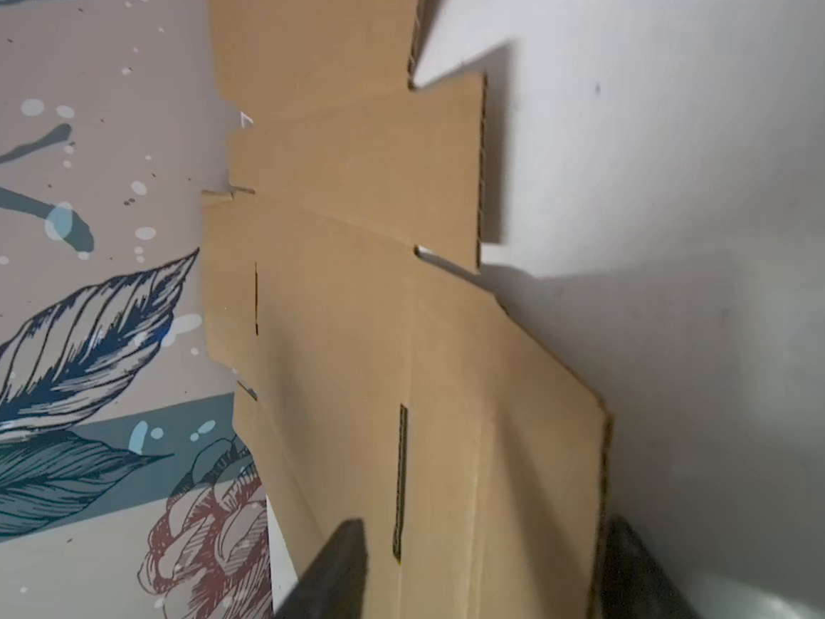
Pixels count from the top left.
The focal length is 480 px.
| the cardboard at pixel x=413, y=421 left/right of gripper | left |
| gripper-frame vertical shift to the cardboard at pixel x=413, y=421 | 3 centimeters down |
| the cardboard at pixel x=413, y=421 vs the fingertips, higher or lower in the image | higher |
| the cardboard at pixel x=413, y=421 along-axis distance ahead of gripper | 6 centimeters |
